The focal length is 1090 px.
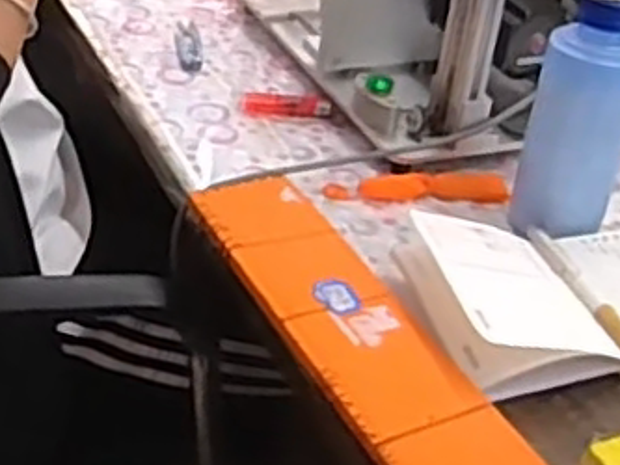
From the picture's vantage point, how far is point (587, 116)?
0.751m

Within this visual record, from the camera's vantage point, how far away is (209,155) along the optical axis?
2.784 feet

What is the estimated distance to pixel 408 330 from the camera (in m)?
0.679

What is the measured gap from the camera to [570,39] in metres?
0.740

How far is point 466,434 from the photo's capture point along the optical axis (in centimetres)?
60.9

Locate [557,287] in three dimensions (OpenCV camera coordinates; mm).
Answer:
(154, 34, 706)

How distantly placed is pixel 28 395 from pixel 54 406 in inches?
0.95

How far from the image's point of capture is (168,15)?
3.433ft

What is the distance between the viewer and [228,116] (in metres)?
0.899

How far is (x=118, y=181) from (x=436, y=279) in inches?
15.17

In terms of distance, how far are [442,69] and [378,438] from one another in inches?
13.37

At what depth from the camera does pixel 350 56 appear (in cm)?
91.8

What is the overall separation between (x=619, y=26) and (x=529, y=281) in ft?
0.584

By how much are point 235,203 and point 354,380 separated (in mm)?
186

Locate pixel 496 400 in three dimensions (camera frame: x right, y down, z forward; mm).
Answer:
(106, 97, 648)

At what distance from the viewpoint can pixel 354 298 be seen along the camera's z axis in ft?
2.284

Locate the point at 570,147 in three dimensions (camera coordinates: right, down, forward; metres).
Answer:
(0.176, -0.058, 0.763)
